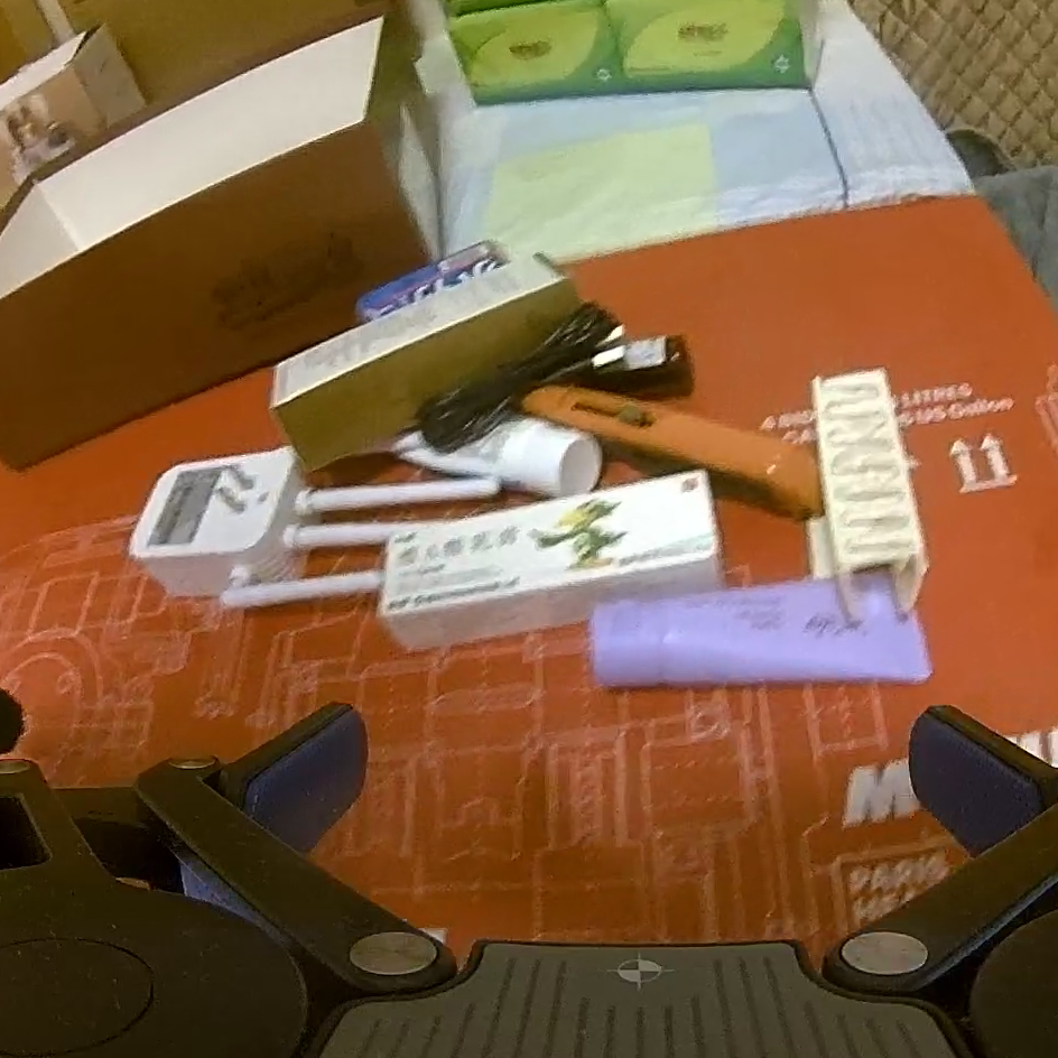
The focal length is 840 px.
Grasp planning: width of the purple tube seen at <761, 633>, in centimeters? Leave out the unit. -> 3.1
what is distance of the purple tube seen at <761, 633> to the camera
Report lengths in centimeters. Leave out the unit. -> 26.8
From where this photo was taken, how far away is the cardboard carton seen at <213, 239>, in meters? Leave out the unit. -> 0.383
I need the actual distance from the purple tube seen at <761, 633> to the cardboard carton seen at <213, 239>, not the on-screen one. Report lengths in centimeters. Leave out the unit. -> 33.9
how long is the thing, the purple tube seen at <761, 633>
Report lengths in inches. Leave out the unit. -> 4.4
